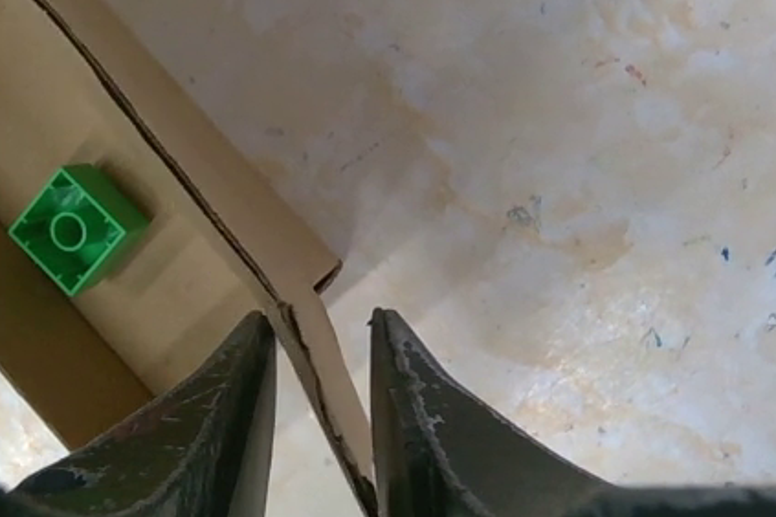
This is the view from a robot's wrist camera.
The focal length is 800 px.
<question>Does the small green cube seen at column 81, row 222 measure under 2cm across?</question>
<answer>No.</answer>
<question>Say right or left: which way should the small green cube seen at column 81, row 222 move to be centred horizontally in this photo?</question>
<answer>Right.</answer>
